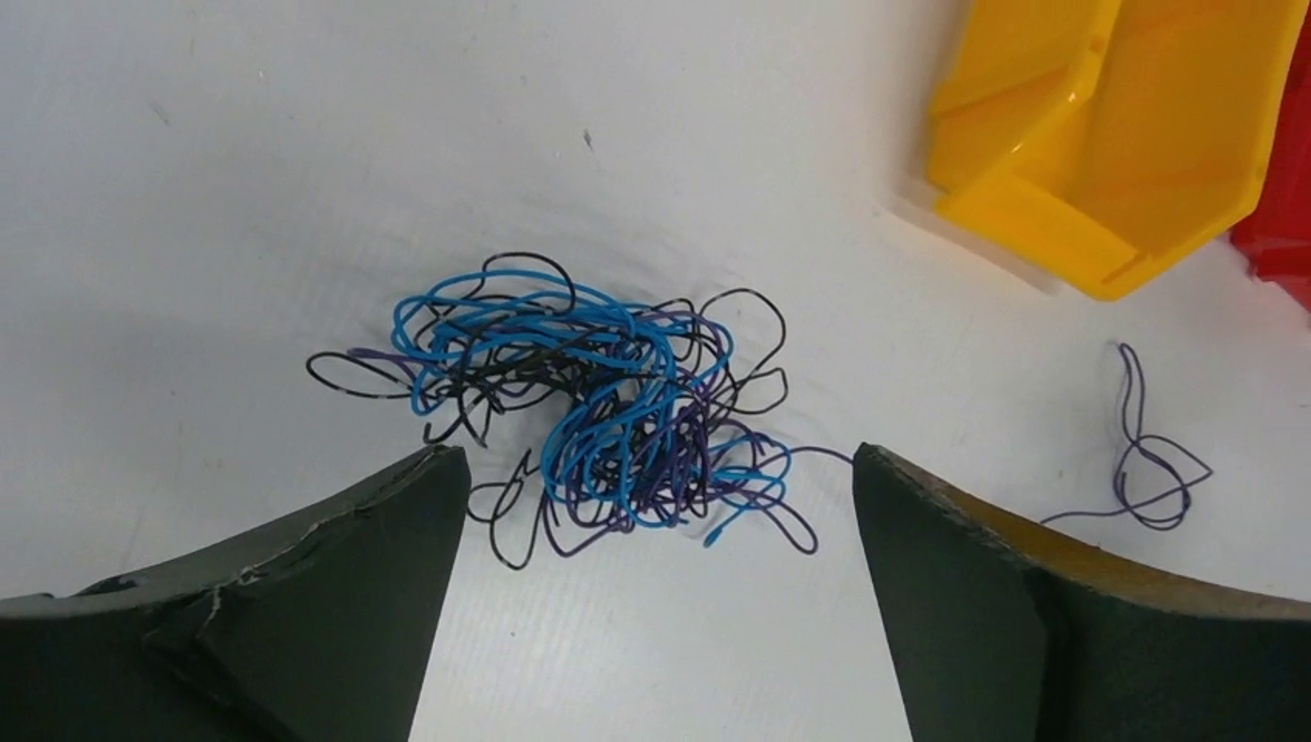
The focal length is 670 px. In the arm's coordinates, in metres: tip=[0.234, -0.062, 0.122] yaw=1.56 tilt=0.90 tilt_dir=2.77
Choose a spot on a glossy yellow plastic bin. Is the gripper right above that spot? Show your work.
Glossy yellow plastic bin: at (1104, 115)
Going straight down, the gripper lands at: (559, 420)
Error right in the image ≈ 0.289 m
Error up in the image ≈ 0.145 m
Image right, in the arm's axes = (cos(yaw), sin(yaw)) = (cos(1.56), sin(1.56)) = (0.011, 1.000)
Image up, in the arm's axes = (-sin(yaw), cos(yaw)) = (-1.000, 0.011)
Move = error right × image right + error up × image up = 0.289 × (0.011, 1.000) + 0.145 × (-1.000, 0.011) = (-0.142, 0.291) m
New position = tip + move = (0.234, -0.062) + (-0.142, 0.291) = (0.092, 0.229) m
Length of the move = √((-0.142)² + 0.291²) = 0.324 m
Lined up (within 0.02 m)? 0.324 ≥ 0.02, so no
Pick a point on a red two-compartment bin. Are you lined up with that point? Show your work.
Red two-compartment bin: at (1271, 235)
Going straight down, the gripper lands at: (559, 420)
Error right in the image ≈ 0.406 m
Error up in the image ≈ 0.089 m
Image right, in the arm's axes = (cos(yaw), sin(yaw)) = (cos(1.56), sin(1.56)) = (0.011, 1.000)
Image up, in the arm's axes = (-sin(yaw), cos(yaw)) = (-1.000, 0.011)
Move = error right × image right + error up × image up = 0.406 × (0.011, 1.000) + 0.089 × (-1.000, 0.011) = (-0.085, 0.407) m
New position = tip + move = (0.234, -0.062) + (-0.085, 0.407) = (0.149, 0.345) m
Length of the move = √((-0.085)² + 0.407²) = 0.416 m
Lined up (within 0.02 m)? 0.416 ≥ 0.02, so no
